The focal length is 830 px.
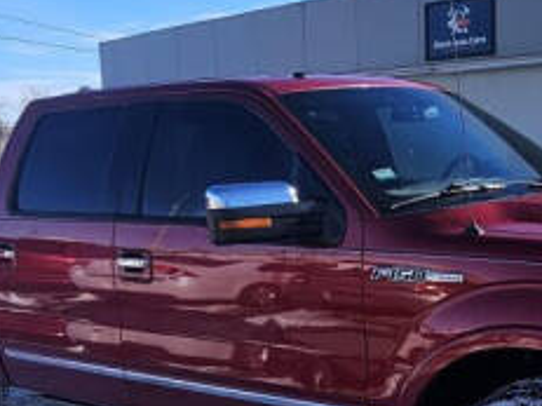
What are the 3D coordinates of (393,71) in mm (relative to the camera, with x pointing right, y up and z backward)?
(2021, 2134, -13508)

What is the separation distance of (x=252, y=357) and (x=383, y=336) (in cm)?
65

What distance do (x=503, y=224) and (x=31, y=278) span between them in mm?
2488

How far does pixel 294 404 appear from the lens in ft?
10.5

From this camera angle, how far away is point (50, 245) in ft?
13.8

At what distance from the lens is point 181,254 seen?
3539 mm

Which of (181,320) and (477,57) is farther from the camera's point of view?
(477,57)

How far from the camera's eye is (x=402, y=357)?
2805 millimetres

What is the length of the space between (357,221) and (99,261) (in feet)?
4.76

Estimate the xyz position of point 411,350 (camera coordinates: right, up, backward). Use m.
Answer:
(0.48, -0.50, -2.78)

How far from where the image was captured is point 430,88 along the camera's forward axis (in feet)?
13.3

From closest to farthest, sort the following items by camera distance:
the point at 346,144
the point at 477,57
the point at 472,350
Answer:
the point at 472,350 < the point at 346,144 < the point at 477,57

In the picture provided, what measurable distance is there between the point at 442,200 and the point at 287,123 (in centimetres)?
71

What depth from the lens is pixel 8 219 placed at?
14.8ft

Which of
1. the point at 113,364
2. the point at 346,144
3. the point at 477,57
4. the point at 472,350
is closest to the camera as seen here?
the point at 472,350

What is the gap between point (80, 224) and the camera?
410 centimetres

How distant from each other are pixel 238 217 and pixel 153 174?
43.4 inches

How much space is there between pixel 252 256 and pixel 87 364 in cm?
125

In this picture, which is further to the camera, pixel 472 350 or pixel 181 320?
pixel 181 320

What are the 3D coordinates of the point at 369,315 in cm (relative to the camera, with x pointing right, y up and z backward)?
(35, -40, -290)

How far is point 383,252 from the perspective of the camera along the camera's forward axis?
112 inches

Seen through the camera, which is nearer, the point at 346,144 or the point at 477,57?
the point at 346,144

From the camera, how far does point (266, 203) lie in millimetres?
2893
